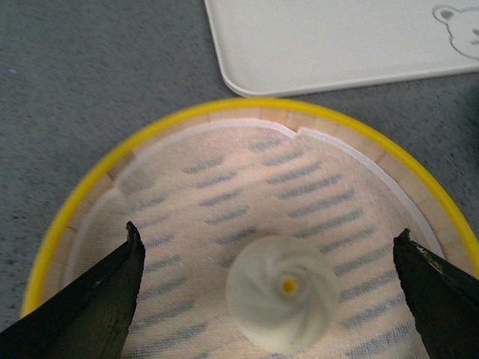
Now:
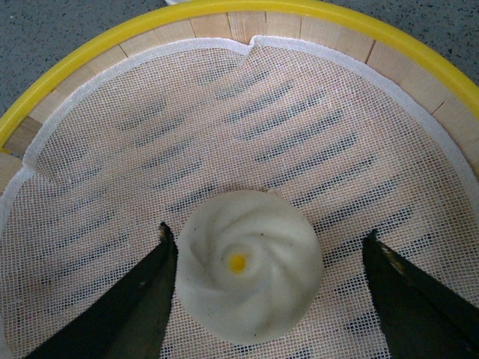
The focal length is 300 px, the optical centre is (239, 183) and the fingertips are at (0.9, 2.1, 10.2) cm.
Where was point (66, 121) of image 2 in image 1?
[150, 158]
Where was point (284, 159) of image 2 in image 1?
[310, 218]
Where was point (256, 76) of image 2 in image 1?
[295, 154]
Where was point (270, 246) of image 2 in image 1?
[310, 277]
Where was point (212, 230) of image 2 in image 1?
[268, 260]
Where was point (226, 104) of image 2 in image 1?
[270, 169]
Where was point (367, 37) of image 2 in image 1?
[380, 147]
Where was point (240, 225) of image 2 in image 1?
[290, 259]
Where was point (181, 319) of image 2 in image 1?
[222, 331]
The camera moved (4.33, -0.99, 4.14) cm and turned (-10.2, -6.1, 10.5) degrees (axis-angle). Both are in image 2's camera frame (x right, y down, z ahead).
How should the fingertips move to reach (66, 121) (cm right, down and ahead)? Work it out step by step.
Same point in image 1: (150, 158)
Lens distortion: small
Corrected for the turn = (150, 158) rotated by (10.2, 6.1, -10.5) degrees = (174, 118)
Parallax in x = 174 - 66 = 108 px
Pixels from centre = 174 - 239 = -65 px
Depth = (focal length × move right - pixels from centre × move ahead) / parallax = (300 × 4.33 - (-65) × 4.14) / 108 = (1299 - (-269.1)) / 108 = 1568.1 / 108 = 14.5 cm
Right of the camera ≈ -8.5 cm
Down from the camera ≈ -3.1 cm
From the fingertips = (right, down, depth) - fingertips = (-8.5, -3.1, 14.5) - (0.9, 2.1, 10.2) = (-9.4, -5.2, 4.3) cm
If I closed now, would that point be between the fingertips? no
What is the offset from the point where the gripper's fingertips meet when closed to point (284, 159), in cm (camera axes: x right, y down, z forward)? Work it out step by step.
Same point in image 1: (310, 218)
Lens distortion: small
Corrected for the turn = (310, 218) rotated by (10.2, 6.1, -10.5) degrees = (345, 148)
Parallax in x = 345 - 284 = 61 px
Pixels from centre = 345 - 239 = 106 px
Depth = (focal length × move right - pixels from centre × move ahead) / parallax = (300 × 4.33 - 106 × 4.14) / 61 = (1299 - 438.84) / 61 = 860.16 / 61 = 14.1 cm
Right of the camera = (x - centre x) × depth / focal length = (284 - 239) × 14.1 / 300 = 2.1 cm
Down from the camera = (y - centre y) × depth / focal length = (159 - 183) × 14.1 / 300 = -1.1 cm
From the fingertips = (right, down, depth) - fingertips = (2.1, -1.1, 14.1) - (0.9, 2.1, 10.2) = (1.2, -3.2, 3.9) cm
If I closed now, would that point be between the fingertips? no
